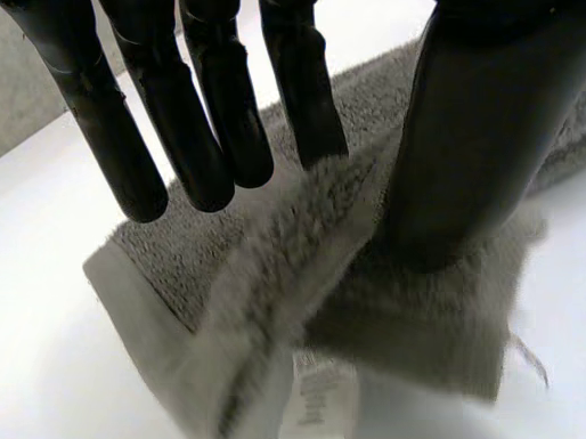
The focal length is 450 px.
> Which sits closer to the camera, the spot at (9, 225) or the spot at (19, 398), in this frame?
the spot at (19, 398)
> I'd like the distance from the camera to the spot at (32, 187).
about 46.4 cm
> Taking depth into account, what's the distance between the spot at (9, 225) and the spot at (55, 88)?
about 24.3 cm
> Along the viewing direction, how far away is the spot at (68, 320)?
about 29.3 cm
> The spot at (19, 398) to the spot at (68, 320), how far?
about 5.3 cm
> Of the spot at (534, 413) and the spot at (55, 88), which sits deeper in the scene?
the spot at (55, 88)
> the camera and the spot at (553, 359) less than 30 cm apart? True or false?
true
> Could you tell me how far apart the spot at (32, 187) and the spot at (553, 359) really are?
about 48.2 cm
